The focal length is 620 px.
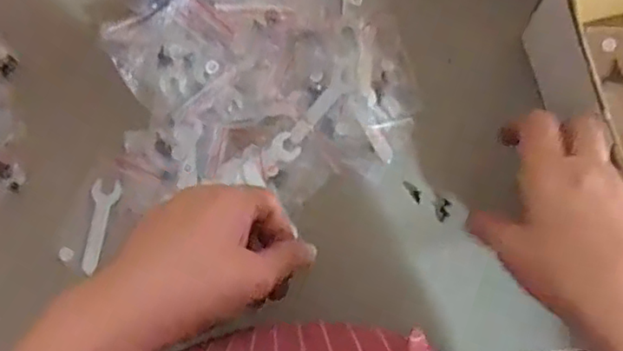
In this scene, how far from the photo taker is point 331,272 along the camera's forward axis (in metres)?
0.440

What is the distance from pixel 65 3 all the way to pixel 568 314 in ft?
1.382

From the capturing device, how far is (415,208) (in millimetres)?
447

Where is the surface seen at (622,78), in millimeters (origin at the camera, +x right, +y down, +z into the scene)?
(227, -71, 449)

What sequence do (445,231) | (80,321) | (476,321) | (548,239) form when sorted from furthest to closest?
1. (476,321)
2. (445,231)
3. (548,239)
4. (80,321)

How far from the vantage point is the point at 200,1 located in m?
0.460

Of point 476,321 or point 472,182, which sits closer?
point 472,182

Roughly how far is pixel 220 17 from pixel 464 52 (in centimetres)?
18.5

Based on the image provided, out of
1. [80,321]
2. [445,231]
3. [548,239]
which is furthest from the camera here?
[445,231]

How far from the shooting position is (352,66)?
0.455 meters

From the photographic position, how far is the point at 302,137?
0.460 metres

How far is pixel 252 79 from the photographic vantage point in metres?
0.453

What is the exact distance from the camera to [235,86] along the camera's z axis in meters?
0.452

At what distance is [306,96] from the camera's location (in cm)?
45.9

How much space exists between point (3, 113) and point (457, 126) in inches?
13.66

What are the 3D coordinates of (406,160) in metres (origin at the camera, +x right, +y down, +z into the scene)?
(0.070, -0.011, 0.452)

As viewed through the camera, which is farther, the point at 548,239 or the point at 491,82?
the point at 491,82

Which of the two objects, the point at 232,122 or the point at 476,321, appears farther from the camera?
the point at 476,321

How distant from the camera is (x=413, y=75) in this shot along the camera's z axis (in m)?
0.462

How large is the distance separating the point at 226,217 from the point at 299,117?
153 mm

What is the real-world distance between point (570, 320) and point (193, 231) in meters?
0.192

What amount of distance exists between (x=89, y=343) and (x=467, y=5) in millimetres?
360

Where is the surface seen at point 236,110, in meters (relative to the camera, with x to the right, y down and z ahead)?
(-0.055, -0.048, 0.454)
